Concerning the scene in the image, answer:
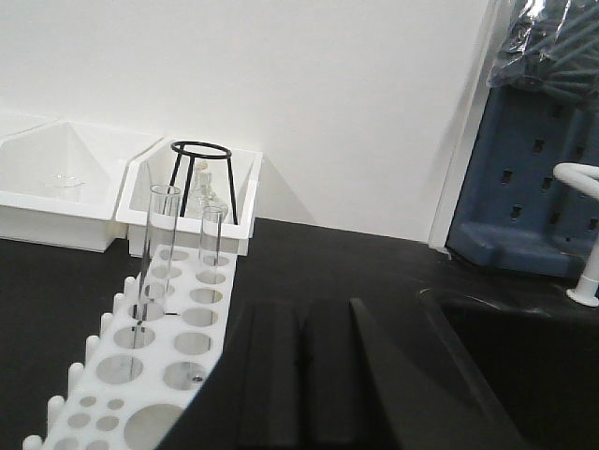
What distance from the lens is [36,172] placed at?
2.064 feet

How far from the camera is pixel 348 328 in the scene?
9.9 centimetres

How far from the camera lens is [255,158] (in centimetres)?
67.6

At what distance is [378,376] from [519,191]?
0.759m

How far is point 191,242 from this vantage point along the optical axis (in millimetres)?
551

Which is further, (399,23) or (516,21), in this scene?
(399,23)

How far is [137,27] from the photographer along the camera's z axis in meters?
0.674

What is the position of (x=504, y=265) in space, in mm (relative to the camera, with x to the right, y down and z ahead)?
(308, 81, 701)

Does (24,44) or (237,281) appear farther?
(24,44)

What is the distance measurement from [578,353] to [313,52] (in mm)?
560

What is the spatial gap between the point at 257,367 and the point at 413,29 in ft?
2.309

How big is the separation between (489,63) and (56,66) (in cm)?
63.6

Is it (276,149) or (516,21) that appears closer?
(516,21)

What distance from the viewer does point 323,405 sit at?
76 mm

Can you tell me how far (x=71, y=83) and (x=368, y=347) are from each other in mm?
733

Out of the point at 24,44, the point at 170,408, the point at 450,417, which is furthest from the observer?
the point at 24,44

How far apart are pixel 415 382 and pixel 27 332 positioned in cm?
41.7

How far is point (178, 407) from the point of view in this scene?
226 millimetres

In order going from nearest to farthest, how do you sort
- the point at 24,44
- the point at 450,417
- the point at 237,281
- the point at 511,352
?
1. the point at 450,417
2. the point at 237,281
3. the point at 511,352
4. the point at 24,44

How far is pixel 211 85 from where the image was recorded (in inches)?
27.79

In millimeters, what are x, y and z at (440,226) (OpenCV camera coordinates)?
(238, 25, 787)

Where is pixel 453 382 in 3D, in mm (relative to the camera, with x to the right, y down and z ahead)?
(144, 160, 439)

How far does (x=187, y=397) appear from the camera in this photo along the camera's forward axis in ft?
0.764
